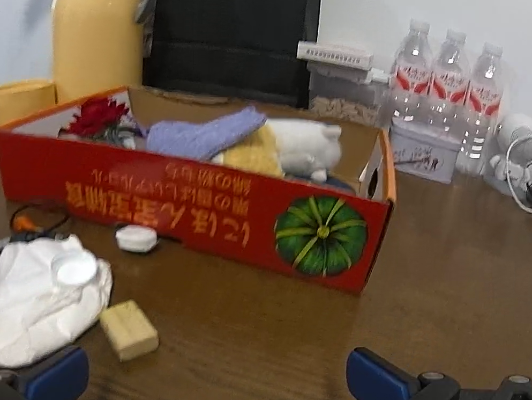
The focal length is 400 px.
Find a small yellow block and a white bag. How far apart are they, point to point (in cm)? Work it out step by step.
Small yellow block: pixel (130, 332), depth ≈ 20.0 cm
White bag: pixel (37, 315), depth ≈ 20.3 cm
Gap across the image ≈ 5.5 cm
Depth gap = 20.3 - 20.0 = 0.3 cm
Distance = √(gap across the image² + depth gap²) = √(5.5² + 0.3²) = 5.5 cm
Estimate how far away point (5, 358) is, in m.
0.181
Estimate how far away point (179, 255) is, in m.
0.284
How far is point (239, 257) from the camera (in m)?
0.279
